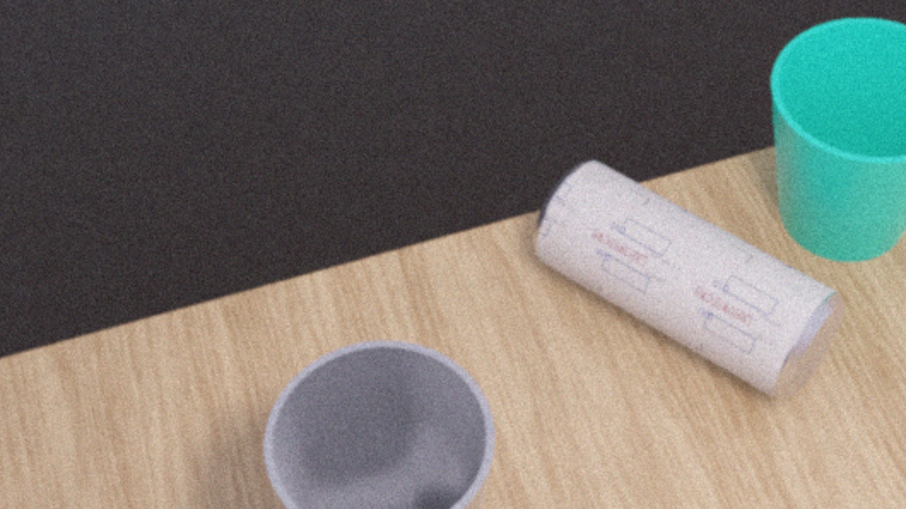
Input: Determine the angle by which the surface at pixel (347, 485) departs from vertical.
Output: approx. 7°
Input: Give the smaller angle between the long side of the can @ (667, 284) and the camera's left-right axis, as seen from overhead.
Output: approx. 38°
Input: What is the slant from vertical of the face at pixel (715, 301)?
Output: approx. 51°
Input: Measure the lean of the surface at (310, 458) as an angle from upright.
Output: approx. 7°
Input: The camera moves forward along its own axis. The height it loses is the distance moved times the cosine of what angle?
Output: approx. 36°
